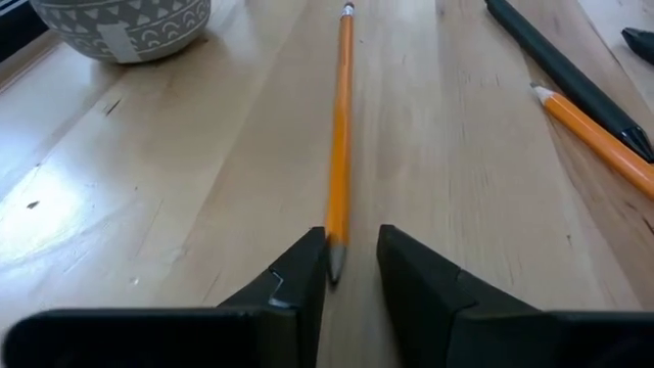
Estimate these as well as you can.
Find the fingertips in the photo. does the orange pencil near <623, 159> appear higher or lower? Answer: higher
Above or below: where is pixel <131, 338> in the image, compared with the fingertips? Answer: below
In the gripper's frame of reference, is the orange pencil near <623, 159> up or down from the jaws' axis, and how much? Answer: 2.8 cm up
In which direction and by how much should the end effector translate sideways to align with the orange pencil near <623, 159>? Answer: 8.4 cm to the right
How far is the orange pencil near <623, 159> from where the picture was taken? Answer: 10.5 cm
